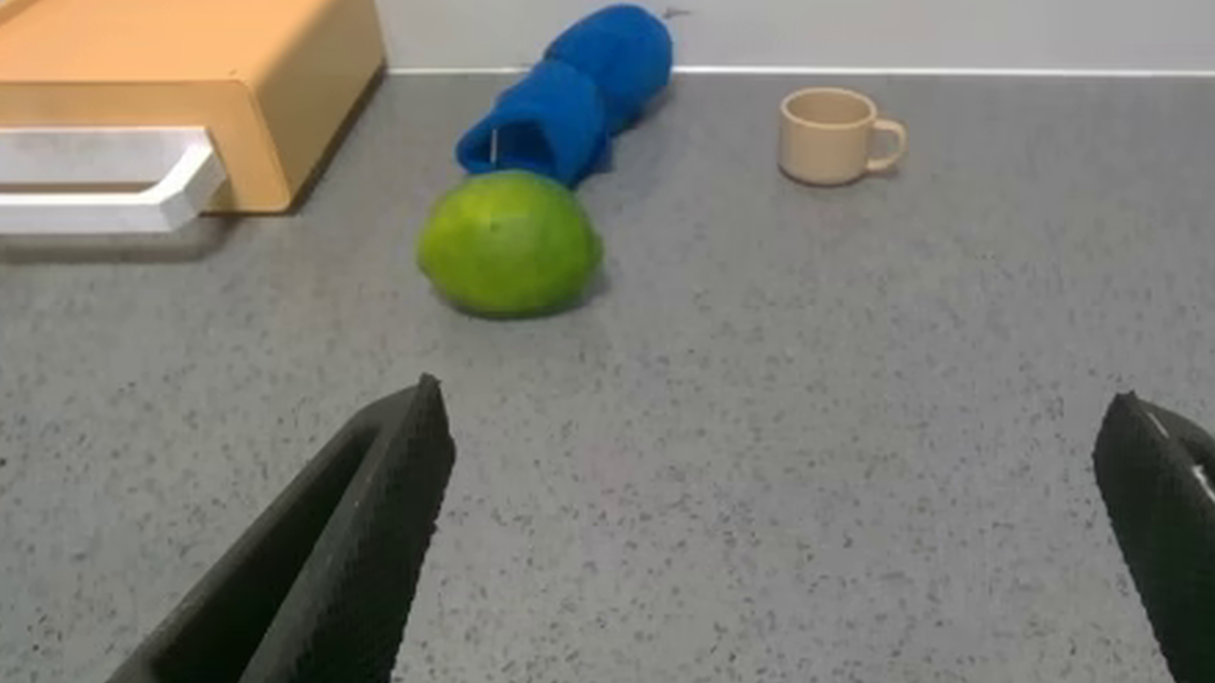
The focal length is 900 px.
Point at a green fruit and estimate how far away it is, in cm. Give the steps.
Pixel: (505, 243)
Endpoints: (433, 207), (586, 284)
Span in the image = sqrt((586 - 433)**2 + (284 - 207)**2) = 171 px
Physical span ~ 7.7 cm
Depth = focal length * physical span / span in the image = 900 * 7.7 / 171 = 40.5 cm
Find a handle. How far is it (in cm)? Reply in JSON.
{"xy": [163, 158], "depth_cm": 46.9}
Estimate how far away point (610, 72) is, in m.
0.545
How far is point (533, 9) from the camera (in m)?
0.622
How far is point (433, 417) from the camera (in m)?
0.117
